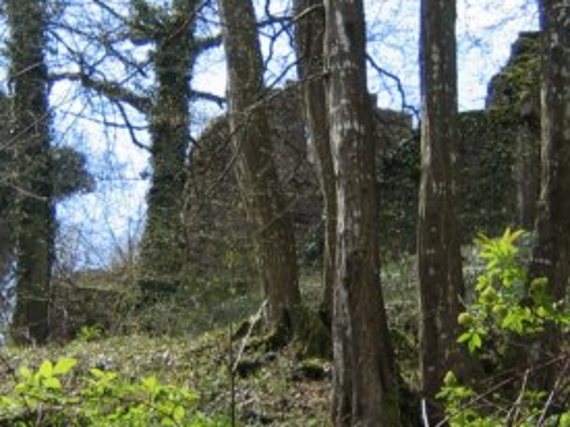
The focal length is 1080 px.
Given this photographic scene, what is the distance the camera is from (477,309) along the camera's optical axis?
509 centimetres

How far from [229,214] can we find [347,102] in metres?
4.64

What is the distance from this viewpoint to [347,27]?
826cm

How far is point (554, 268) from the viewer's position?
26.7ft

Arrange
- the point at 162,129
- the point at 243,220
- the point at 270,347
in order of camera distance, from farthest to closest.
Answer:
1. the point at 162,129
2. the point at 243,220
3. the point at 270,347

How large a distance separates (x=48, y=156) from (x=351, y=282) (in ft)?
23.8

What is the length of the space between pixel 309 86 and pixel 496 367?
332cm

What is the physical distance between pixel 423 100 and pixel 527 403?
10.4 feet

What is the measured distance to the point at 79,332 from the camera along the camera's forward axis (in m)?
14.1

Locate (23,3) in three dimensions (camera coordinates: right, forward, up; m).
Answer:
(-2.94, 12.17, 2.37)

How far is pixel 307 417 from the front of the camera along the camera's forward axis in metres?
8.64

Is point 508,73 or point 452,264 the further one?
point 508,73

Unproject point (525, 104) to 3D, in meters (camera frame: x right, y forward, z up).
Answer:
(3.42, 15.27, 1.55)

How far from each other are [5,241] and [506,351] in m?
10.7

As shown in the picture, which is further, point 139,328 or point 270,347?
point 139,328

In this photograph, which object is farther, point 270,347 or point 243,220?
point 243,220

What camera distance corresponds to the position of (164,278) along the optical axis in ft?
44.2

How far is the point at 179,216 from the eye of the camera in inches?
480

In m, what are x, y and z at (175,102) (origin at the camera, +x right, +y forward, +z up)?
(-1.42, 13.94, 1.43)

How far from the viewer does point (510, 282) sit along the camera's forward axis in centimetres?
491

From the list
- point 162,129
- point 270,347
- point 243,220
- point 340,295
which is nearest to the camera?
point 340,295

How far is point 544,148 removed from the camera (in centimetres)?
826

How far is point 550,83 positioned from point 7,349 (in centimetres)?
768
